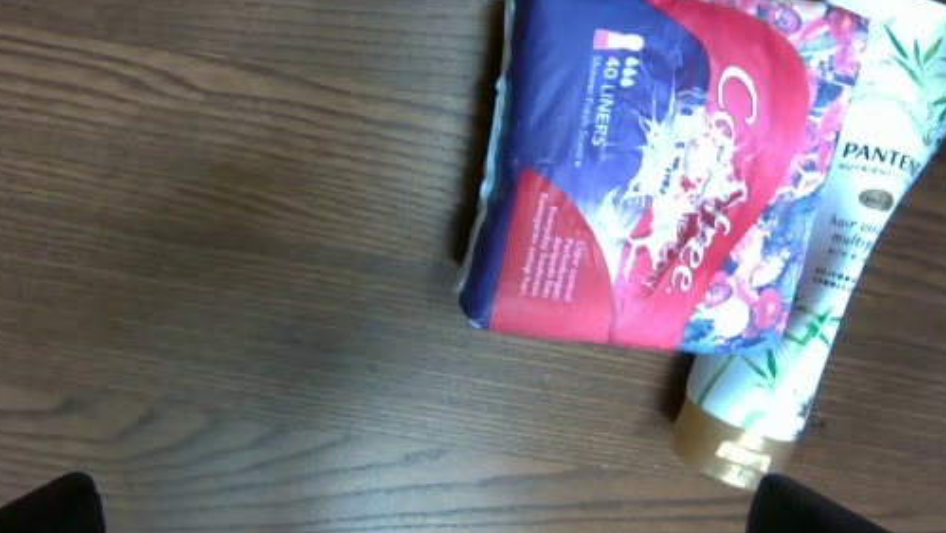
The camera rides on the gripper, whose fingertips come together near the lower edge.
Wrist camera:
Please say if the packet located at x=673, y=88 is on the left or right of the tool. right
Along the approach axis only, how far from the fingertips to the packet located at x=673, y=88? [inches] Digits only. 5.8
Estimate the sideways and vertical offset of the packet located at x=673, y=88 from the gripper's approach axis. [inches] 3.5 right, 1.7 up
